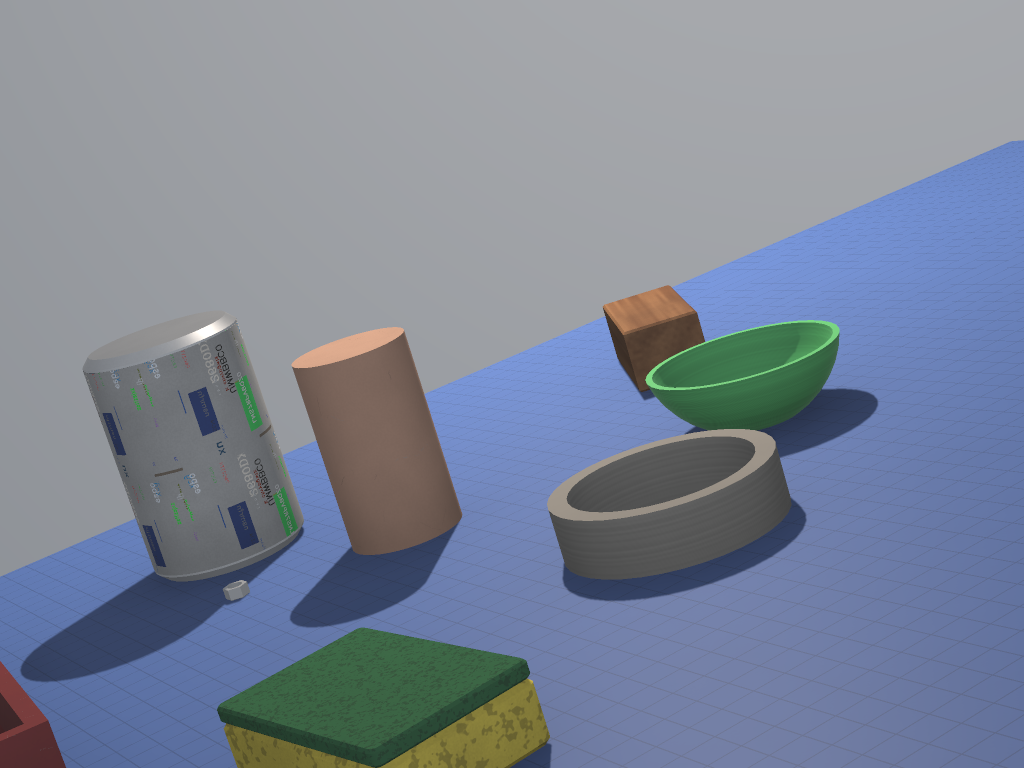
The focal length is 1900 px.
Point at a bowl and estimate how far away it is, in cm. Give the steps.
Location: (742, 360)
Opposite edges: (661, 402), (835, 359)
Span in the image = sqrt((835 - 661)**2 + (402 - 359)**2) = 179 px
Actual span ~ 7.8 cm
Distance = focal length * actual span / span in the image = 1900 * 7.8 / 179 = 82.8 cm
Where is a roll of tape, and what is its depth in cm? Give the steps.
Location: (674, 522)
Opposite edges: (557, 537), (783, 472)
Span in the image = sqrt((783 - 557)**2 + (537 - 472)**2) = 235 px
Actual span ~ 8.9 cm
Distance = focal length * actual span / span in the image = 1900 * 8.9 / 235 = 72.0 cm
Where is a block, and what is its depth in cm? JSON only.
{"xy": [651, 330], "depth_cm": 96.0}
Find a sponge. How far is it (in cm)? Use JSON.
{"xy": [388, 708], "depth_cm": 57.4}
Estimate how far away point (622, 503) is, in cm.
77.8
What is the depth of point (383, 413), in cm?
81.5
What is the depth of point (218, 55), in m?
3.347
